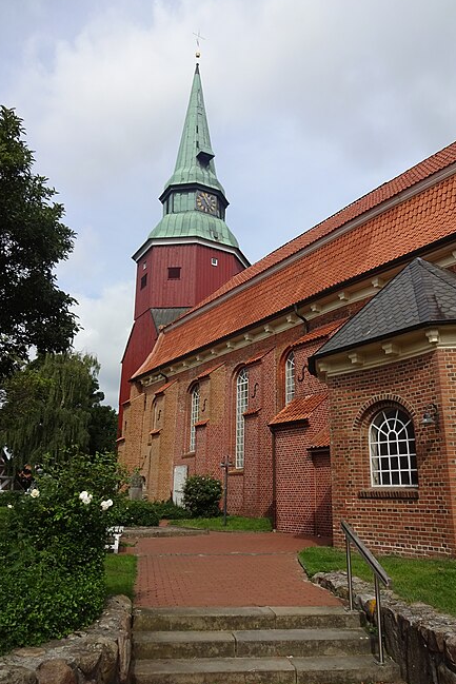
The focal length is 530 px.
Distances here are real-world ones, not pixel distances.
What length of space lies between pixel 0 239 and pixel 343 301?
9.60 m

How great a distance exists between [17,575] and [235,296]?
20249 millimetres

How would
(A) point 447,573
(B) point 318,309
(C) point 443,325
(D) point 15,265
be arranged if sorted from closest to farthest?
(A) point 447,573
(C) point 443,325
(D) point 15,265
(B) point 318,309

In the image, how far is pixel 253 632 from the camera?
18.2ft

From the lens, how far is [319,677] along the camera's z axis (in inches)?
193

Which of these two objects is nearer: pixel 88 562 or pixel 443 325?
pixel 88 562

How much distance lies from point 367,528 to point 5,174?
10.0m

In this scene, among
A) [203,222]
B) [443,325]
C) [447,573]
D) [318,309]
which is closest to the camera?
[447,573]

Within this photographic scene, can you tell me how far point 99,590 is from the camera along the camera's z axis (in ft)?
15.8

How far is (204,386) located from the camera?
73.1 ft

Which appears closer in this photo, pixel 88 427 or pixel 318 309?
pixel 318 309

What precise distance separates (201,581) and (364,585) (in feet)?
7.83

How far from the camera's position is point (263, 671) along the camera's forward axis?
16.0 feet

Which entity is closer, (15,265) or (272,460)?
(15,265)

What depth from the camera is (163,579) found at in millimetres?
7862

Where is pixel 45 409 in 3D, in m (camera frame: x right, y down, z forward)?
(-11.67, 4.32, 33.74)

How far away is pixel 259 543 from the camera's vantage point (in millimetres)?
12206

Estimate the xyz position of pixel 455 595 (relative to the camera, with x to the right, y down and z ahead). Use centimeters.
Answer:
(254, 284, 587)

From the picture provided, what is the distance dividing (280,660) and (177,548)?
668cm

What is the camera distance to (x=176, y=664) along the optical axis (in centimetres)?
502

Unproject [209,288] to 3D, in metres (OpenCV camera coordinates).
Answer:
(-1.20, -3.40, 33.40)

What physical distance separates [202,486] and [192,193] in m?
23.1

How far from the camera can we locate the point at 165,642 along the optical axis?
5.19 metres
